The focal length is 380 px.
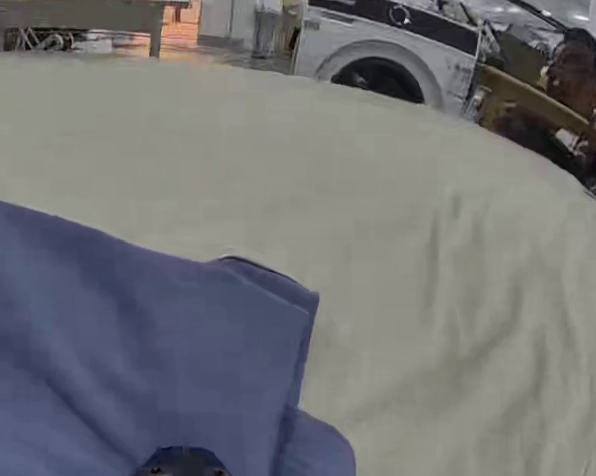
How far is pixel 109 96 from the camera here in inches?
17.60

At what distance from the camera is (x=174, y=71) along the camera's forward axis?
0.673 meters

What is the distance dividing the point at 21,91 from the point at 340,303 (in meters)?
0.538

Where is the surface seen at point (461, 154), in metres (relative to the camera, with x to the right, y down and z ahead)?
(0.266, -0.133, 0.580)

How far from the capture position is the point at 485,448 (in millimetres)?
151

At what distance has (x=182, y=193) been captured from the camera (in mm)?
256

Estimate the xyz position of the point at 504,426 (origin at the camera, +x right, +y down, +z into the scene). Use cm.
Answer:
(11.2, 8.7, 16.4)

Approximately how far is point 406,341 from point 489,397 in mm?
56

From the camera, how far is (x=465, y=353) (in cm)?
20.0

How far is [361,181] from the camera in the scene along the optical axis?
35.5 cm

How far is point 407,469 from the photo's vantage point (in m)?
0.134

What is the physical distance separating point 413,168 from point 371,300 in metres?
0.267

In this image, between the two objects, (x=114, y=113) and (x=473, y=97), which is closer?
(x=114, y=113)

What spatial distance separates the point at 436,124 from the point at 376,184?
51.8 cm

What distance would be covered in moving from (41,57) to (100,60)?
0.176 m

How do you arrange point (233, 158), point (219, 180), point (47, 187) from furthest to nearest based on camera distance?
point (233, 158)
point (219, 180)
point (47, 187)

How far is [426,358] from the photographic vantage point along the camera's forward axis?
0.622 ft

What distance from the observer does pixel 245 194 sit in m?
0.275

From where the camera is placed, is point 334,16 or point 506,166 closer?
point 506,166

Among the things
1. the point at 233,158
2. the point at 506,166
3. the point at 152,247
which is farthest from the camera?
the point at 506,166

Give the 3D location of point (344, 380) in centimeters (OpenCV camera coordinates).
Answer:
(2.3, 6.3, 16.5)

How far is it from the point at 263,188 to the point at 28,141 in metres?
0.222

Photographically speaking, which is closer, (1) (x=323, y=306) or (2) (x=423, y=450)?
(2) (x=423, y=450)
